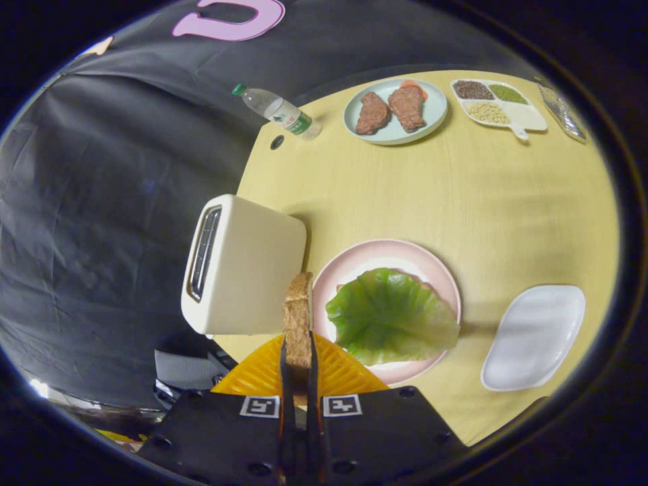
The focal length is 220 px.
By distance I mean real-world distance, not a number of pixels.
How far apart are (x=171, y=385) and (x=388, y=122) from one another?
4.354 ft

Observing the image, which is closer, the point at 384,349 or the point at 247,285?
the point at 384,349

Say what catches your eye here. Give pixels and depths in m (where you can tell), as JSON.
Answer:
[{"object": "big green leaf", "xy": [391, 314], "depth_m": 0.241}, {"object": "white tray", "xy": [532, 337]}, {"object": "foil packet", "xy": [563, 111]}, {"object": "yellow table", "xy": [472, 196], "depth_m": 0.233}, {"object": "pink plate", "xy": [439, 277], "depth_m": 0.224}, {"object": "cream toaster", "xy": [242, 266], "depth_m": 0.279}]

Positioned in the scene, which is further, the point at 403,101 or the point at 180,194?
the point at 180,194

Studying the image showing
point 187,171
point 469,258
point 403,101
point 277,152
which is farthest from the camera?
point 187,171

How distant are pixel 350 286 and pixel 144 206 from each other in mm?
750

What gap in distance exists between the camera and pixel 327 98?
493 millimetres

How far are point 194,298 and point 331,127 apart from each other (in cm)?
47.7

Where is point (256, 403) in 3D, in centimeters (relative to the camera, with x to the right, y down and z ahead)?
(-2.2, 6.7, 5.7)

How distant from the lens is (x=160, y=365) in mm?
603

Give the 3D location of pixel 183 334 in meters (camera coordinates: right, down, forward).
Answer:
(-0.612, 0.462, 0.752)

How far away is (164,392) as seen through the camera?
54.8 centimetres

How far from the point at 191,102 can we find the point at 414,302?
0.97 meters

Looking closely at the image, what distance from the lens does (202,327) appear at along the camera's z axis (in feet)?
0.78

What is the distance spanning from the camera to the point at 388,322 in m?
0.24

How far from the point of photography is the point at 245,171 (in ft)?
2.10

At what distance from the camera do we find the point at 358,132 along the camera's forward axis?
35.4 cm

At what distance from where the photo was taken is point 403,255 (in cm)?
26.0
